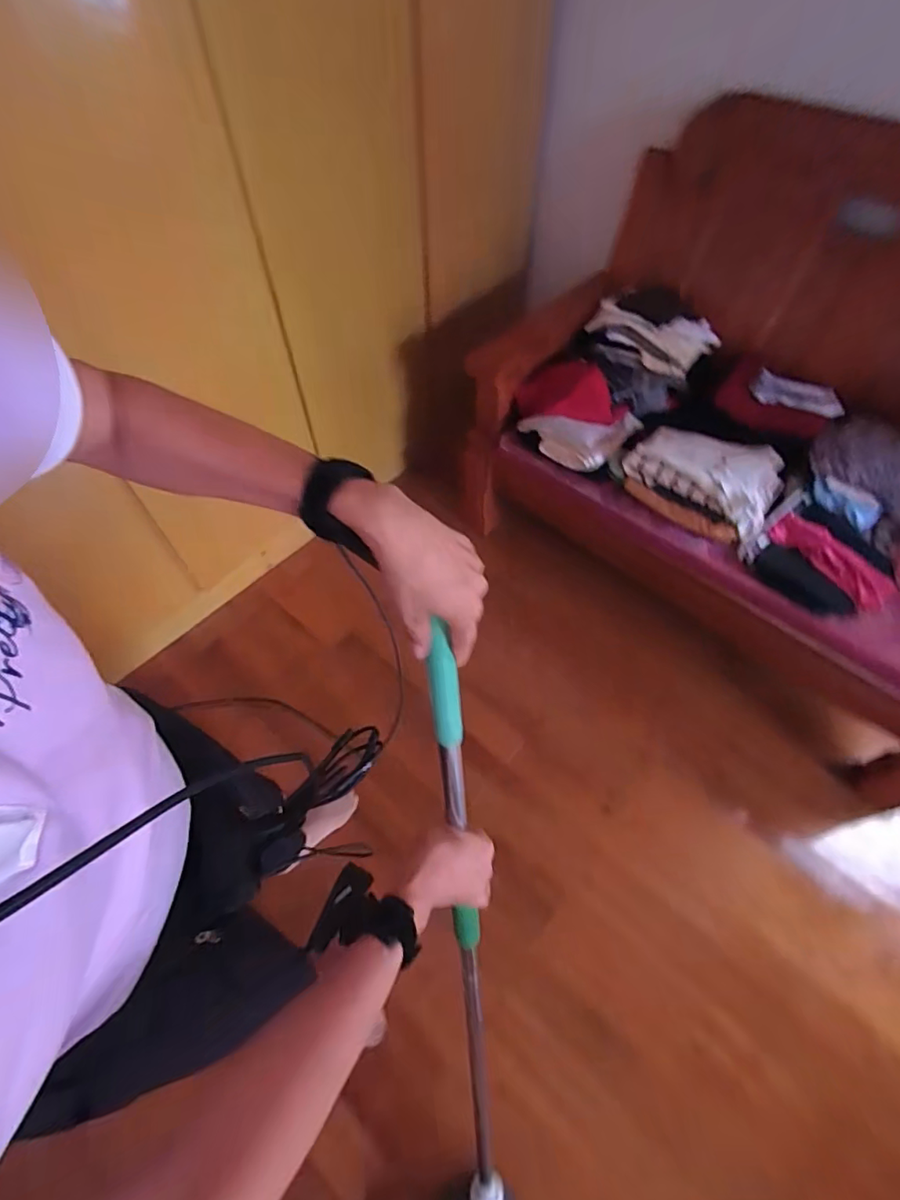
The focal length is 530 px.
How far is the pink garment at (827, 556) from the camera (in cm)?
121.2
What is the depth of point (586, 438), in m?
1.312
